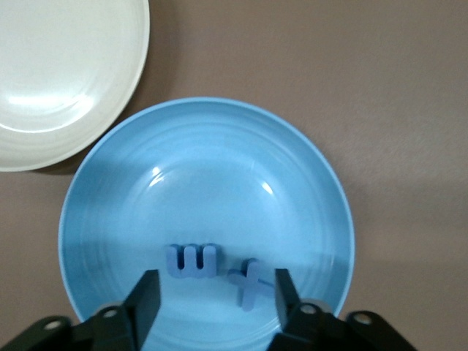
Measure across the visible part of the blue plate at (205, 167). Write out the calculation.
Real size ≈ 19.6 cm
Edges: (59, 224), (352, 224)
Size in the image = 352 − 59 = 293 px
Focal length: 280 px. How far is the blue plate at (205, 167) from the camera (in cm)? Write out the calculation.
Distance = focal length × real size ÷ size in the image = 280 × 19.6 ÷ 293 = 18.7 cm
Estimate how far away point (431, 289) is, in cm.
20.7
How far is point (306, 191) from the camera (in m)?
0.20
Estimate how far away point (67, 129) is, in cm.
21.0
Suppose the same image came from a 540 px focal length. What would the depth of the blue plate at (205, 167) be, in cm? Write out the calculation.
Distance = focal length × real size ÷ size in the image = 540 × 19.6 ÷ 293 = 36.1 cm
